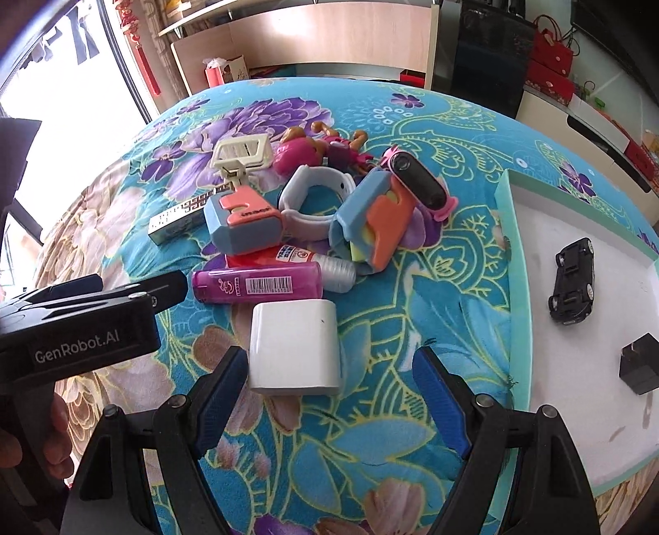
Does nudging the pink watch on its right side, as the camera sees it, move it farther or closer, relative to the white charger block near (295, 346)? closer
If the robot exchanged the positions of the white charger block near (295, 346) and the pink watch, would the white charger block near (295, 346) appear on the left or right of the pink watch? right
